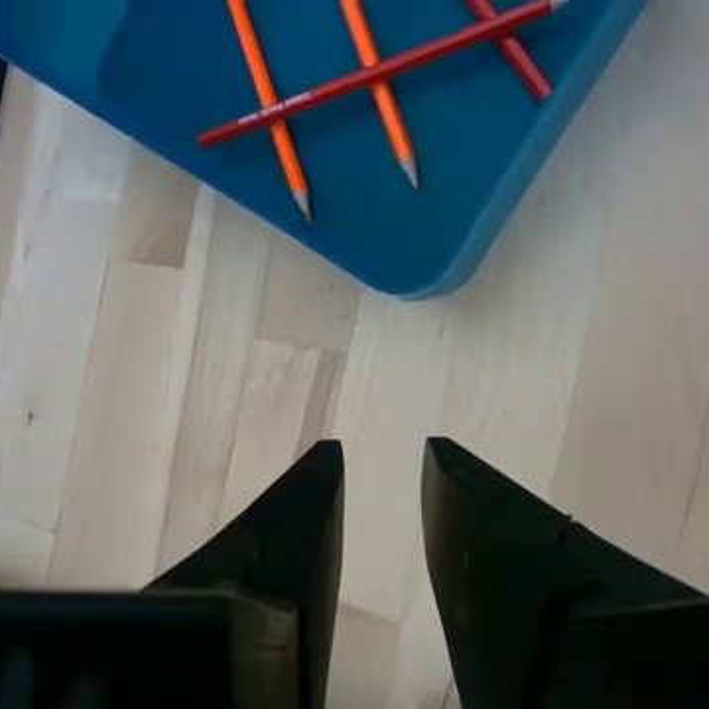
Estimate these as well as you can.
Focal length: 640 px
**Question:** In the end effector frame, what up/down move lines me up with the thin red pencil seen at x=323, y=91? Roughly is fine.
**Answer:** Nudge it 7 centimetres up.

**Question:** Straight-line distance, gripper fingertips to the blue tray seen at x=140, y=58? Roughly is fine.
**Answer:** The gap is 30 centimetres.

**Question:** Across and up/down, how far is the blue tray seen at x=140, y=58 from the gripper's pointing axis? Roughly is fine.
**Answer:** You'd move 11 centimetres left and 9 centimetres up.

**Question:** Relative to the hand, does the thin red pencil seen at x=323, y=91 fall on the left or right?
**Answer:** From what I can see, left.

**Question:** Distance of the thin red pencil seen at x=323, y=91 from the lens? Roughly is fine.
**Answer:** About 28 centimetres from the camera.

